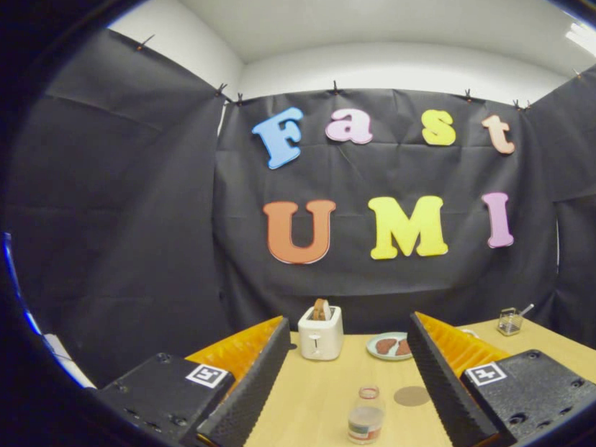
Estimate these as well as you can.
Q: What depth would a depth sensor at the camera report for the point at (427, 138)?
A: 99.3 centimetres
Q: the depth at the point at (438, 160)?
A: 96.9 centimetres
Q: depth of the point at (394, 189)
A: 100.0 centimetres
Q: Looking at this photo, what's the depth of the point at (524, 127)?
A: 82.1 centimetres
Q: Depth reading at the point at (497, 268)?
A: 80.4 centimetres
Q: Please report the distance between the lens and the point at (276, 163).
A: 114.7 centimetres
